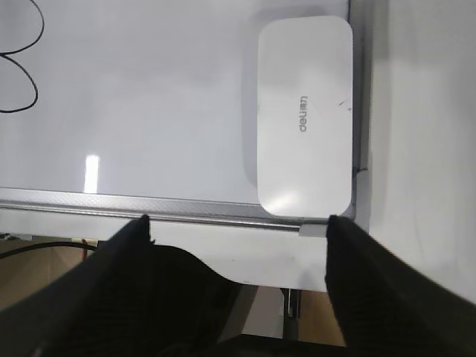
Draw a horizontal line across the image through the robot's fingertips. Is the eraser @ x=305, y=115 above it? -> yes
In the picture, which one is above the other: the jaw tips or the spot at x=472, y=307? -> the jaw tips
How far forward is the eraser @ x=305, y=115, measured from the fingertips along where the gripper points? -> about 5 in
